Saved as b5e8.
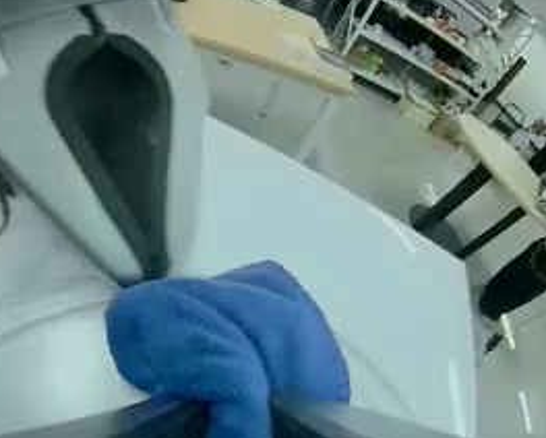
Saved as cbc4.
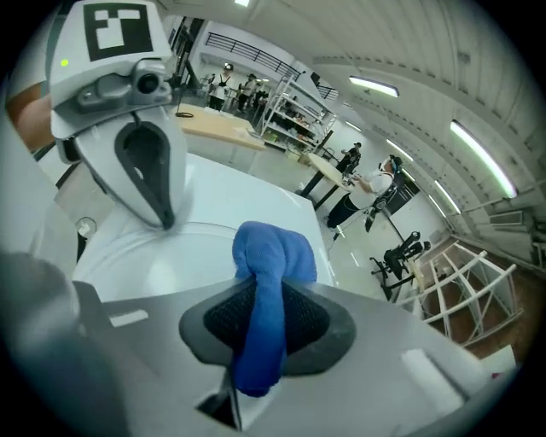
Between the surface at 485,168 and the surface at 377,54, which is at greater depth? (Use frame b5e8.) surface at 377,54
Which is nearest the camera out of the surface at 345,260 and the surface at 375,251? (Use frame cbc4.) surface at 345,260
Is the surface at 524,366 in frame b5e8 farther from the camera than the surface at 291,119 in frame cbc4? No
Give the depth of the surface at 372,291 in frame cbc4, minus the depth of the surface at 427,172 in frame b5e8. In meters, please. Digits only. -1.09
